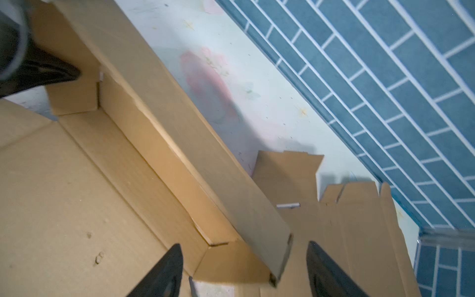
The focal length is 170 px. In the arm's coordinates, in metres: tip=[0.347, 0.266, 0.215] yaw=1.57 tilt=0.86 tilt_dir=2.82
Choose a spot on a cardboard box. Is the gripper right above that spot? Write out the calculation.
Cardboard box: at (122, 181)
Spot straight below the gripper: (198, 229)
Error right in the image ≈ -0.115 m
Error up in the image ≈ 0.066 m
Image right, in the arm's axes = (cos(yaw), sin(yaw)) = (cos(1.57), sin(1.57)) = (0.001, 1.000)
Image up, in the arm's axes = (-sin(yaw), cos(yaw)) = (-1.000, 0.001)
Move = error right * image right + error up * image up = -0.115 * (0.001, 1.000) + 0.066 * (-1.000, 0.001) = (-0.066, -0.115) m
Goal = tip + move = (0.347, 0.266) + (-0.066, -0.115) = (0.281, 0.151) m
Distance to move = sqrt((-0.066)^2 + (-0.115)^2) = 0.133 m
Lined up (within 0.02 m)? 0.133 >= 0.02, so no
